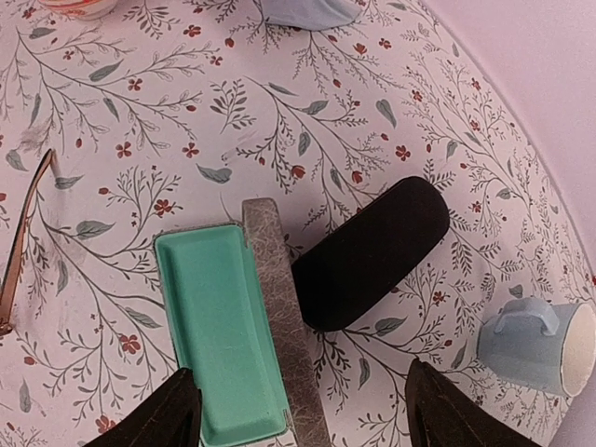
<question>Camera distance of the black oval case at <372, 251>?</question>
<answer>From the viewpoint of this photo, the black oval case at <372, 251> is 0.222 metres away.</answer>
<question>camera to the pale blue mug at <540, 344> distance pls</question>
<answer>The z-distance from the camera to the pale blue mug at <540, 344> is 0.192 metres.</answer>
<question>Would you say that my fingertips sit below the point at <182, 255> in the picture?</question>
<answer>Yes.</answer>
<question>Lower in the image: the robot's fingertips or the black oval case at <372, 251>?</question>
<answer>The robot's fingertips are lower in the image.</answer>
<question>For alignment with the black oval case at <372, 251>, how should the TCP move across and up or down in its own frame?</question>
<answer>To line the gripper up with the black oval case at <372, 251> in its own frame, it should move 0.051 metres to the right and 0.026 metres down.</answer>
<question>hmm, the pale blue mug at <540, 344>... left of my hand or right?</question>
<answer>To center on the pale blue mug at <540, 344>, the arm must translate right.</answer>
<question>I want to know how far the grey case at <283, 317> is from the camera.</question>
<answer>In this image, the depth of the grey case at <283, 317> is roughly 0.148 metres.</answer>
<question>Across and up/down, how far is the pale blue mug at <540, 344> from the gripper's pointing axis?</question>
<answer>The in-plane displacement from the gripper axis to the pale blue mug at <540, 344> amounts to 0.193 metres to the right and 0.084 metres down.</answer>
